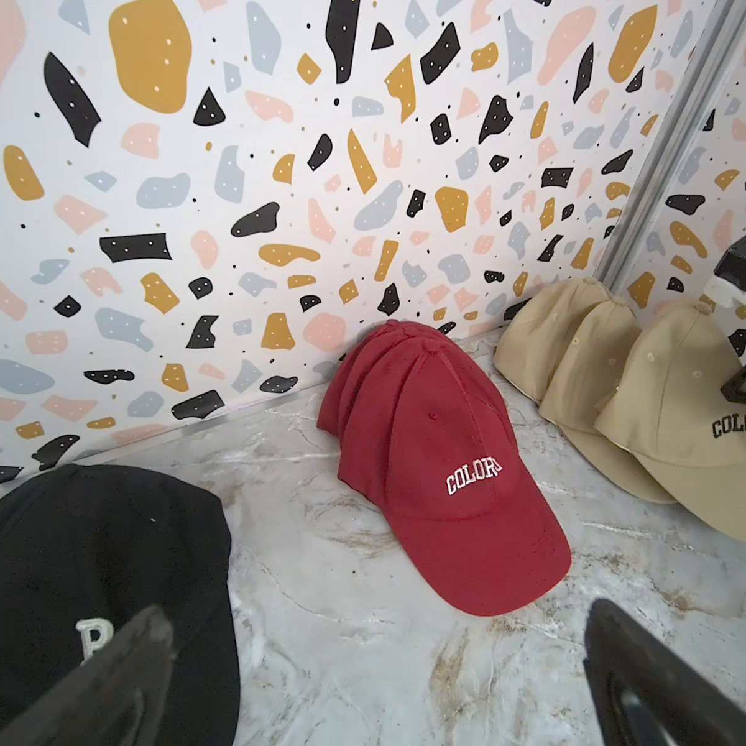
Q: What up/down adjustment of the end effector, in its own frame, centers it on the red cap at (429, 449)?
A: down: 13.4 cm
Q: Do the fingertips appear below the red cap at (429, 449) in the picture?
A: yes
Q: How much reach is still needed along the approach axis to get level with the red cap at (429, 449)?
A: 25.9 cm
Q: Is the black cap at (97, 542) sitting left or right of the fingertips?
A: left
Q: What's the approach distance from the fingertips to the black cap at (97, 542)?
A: 15.4 cm
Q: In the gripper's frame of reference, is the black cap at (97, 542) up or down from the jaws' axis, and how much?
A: down: 13.5 cm
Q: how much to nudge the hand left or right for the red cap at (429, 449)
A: right: 5.1 cm
